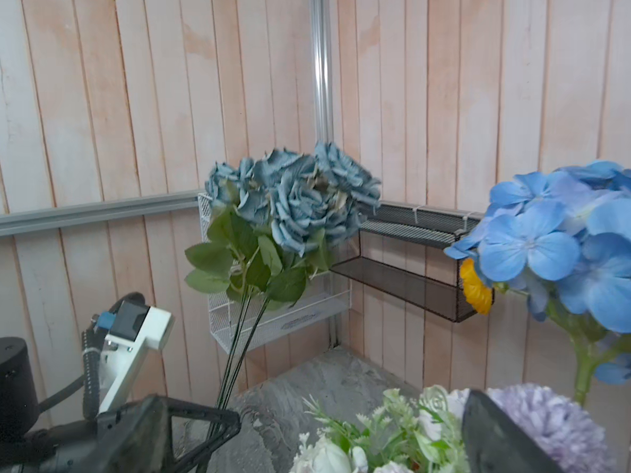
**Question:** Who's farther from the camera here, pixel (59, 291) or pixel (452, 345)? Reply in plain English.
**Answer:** The more distant is pixel (452, 345).

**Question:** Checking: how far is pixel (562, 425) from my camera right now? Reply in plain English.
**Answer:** Depth: 16.5 cm.

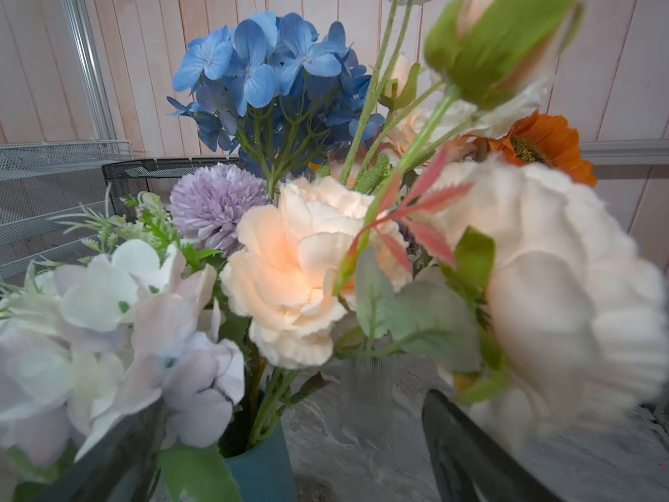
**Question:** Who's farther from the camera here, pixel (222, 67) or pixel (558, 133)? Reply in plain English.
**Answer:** The more distant is pixel (558, 133).

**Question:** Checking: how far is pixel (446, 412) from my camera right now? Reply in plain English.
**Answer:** Depth: 8.7 cm.

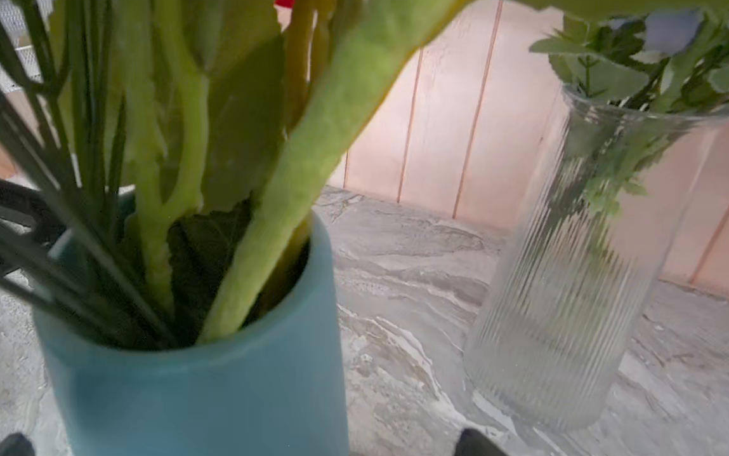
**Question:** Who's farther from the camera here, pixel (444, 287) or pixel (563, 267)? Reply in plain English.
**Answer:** The more distant is pixel (444, 287).

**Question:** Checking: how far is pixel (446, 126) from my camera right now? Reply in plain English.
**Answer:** Depth: 54.0 cm.

